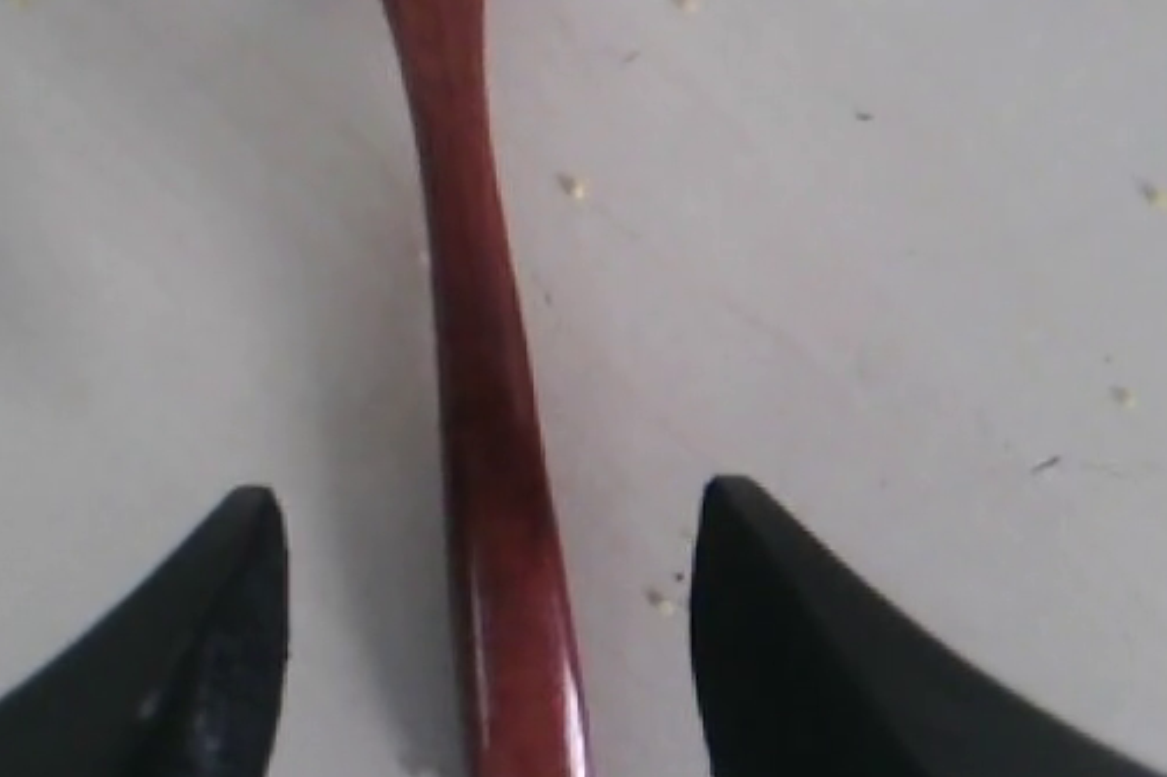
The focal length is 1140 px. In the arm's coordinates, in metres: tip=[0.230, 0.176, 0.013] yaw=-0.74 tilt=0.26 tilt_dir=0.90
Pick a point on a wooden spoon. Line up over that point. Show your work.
Wooden spoon: pixel (462, 216)
Spot straight below the gripper: (487, 509)
Gap right in the picture ≈ -0.003 m
Gap up in the picture ≈ 0.035 m
Picture right, in the arm's axes = (cos(yaw), sin(yaw)) = (cos(-0.74), sin(-0.74)) = (0.738, -0.674)
Picture up, in the arm's axes = (-sin(yaw), cos(yaw)) = (0.674, 0.738)
Move = gap right × picture right + gap up × picture up = -0.003 × (0.738, -0.674) + 0.035 × (0.674, 0.738) = (0.021, 0.028) m
New position = tip + move = (0.230, 0.176) + (0.021, 0.028) = (0.251, 0.204) m
Distance to move = √(0.021² + 0.028²) = 0.035 m
Lined up already (within 0.02 m)? 0.035 ≥ 0.02, so no
